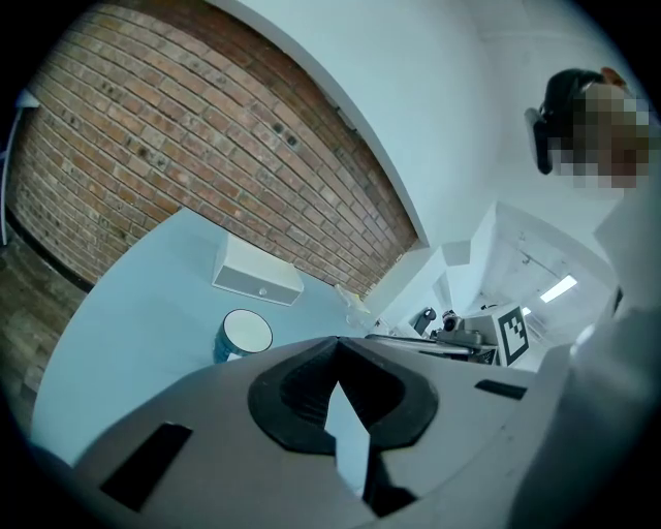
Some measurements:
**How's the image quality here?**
Soft, with fisheye distortion and dark corners

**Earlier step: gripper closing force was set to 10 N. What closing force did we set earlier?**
10 N

**Compute the depth of point (287, 220) in camera coordinates. Roughly is fine. Tell me briefly.**
The z-distance from the camera to point (287, 220) is 26 inches.

**Guess how far point (395, 283) is from the lens. Roughly is fine. Tell me briefly.**
The camera is separated from point (395, 283) by 44 inches.

**I need to know which is nearer the camera, point (405, 319) or point (214, 249). Use a full sentence.**
Measured from the camera, the closer of point (405, 319) and point (214, 249) is point (214, 249).

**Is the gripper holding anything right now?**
No, it doesn't appear to be holding anything.

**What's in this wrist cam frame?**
A fisheye view over a pale blue table with a white box and a blue cup-like container on it, next to a brick wall, with the gripper in the foreground and a person with a blurred face at the upper right.

**Of the two, the red brick wall at pixel (208, 154) and point (360, 173), which is closest to the camera? Use a full sentence.**
Of the red brick wall at pixel (208, 154) and point (360, 173), the lower depth value goes to the red brick wall at pixel (208, 154).

